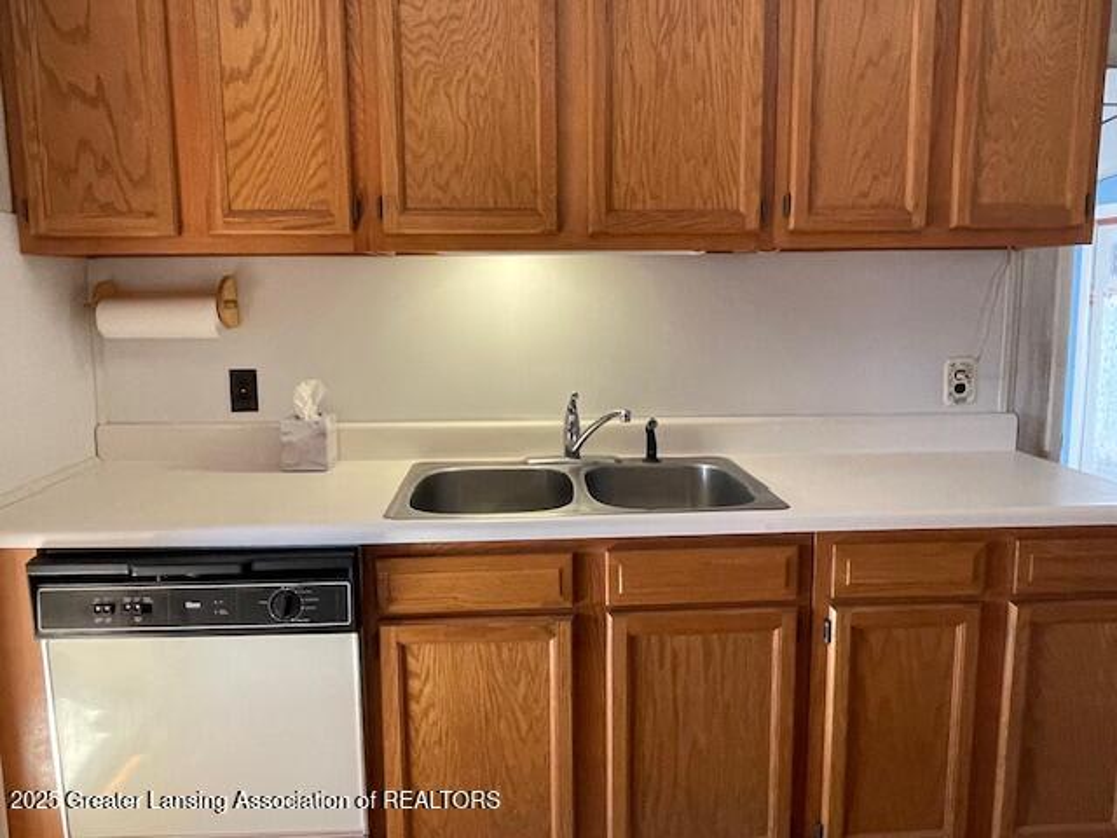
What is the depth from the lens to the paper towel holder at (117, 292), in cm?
189.6
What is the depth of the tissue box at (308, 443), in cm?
188.3
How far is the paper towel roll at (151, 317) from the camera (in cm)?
185.0
